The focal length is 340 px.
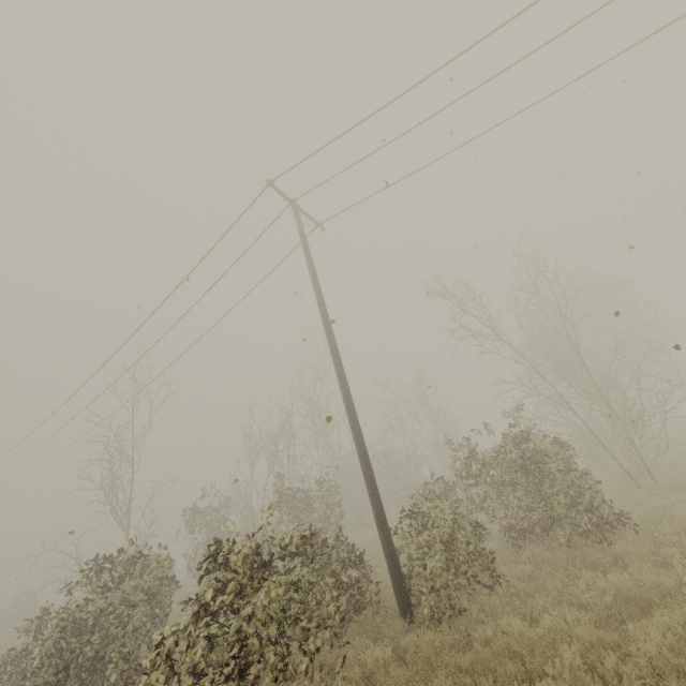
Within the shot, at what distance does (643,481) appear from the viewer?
13789 mm

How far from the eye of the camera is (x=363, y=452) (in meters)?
8.31

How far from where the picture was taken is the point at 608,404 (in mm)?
13273

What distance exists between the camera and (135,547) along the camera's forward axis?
930cm

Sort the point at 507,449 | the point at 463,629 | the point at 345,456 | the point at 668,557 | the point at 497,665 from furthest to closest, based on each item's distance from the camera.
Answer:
the point at 345,456 > the point at 507,449 > the point at 668,557 > the point at 463,629 > the point at 497,665

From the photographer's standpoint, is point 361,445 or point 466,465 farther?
point 466,465

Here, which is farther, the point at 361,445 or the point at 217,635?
the point at 361,445

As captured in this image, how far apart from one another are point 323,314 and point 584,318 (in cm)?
3007

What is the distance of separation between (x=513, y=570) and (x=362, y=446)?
14.9 ft

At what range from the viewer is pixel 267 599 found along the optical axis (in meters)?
5.04

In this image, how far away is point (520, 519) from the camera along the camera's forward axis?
29.8 ft

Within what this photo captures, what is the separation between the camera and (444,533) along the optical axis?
751cm

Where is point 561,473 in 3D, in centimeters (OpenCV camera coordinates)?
(603, 360, 948)

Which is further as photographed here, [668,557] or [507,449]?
[507,449]

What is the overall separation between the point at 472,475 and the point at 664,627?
6.17m

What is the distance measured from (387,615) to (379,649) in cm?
180

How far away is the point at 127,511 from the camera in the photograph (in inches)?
555

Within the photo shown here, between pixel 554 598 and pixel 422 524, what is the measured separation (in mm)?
2779

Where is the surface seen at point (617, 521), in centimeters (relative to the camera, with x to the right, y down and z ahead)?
(651, 423, 812)

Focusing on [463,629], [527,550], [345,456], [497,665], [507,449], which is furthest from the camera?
[345,456]

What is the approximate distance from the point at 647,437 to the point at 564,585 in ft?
45.9

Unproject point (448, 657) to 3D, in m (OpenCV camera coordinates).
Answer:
(1.72, 5.13, 5.59)

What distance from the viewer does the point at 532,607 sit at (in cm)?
700
